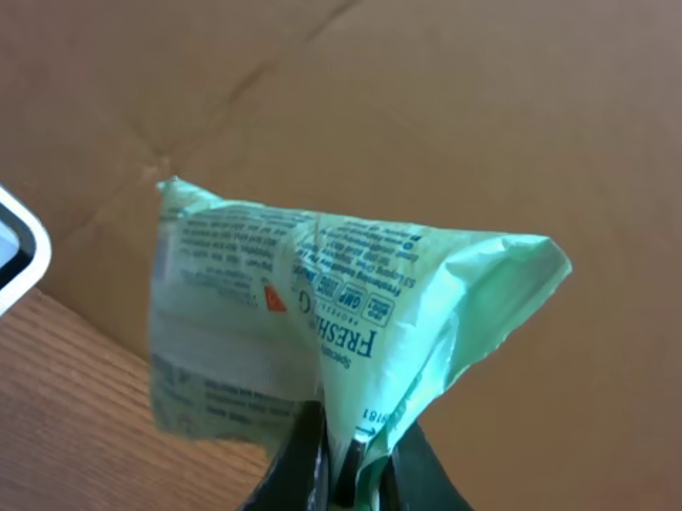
Q: Give me the depth of the green packet at pixel (333, 304). (Unit: m) Number only.
A: 0.086
Q: Say which is more distant from the camera: the brown board at pixel (544, 129) or the surface at (669, 479).
A: surface at (669, 479)
Q: How far from the camera would you say the surface at (51, 139) is (m)? Number only.
A: 0.272
Q: Is the camera more than 0.1 m away from the surface at (340, 61)? Answer yes or no.
A: yes
Q: How far off is the surface at (209, 142) from whoever took this picture (m)? Number only.
A: 0.279
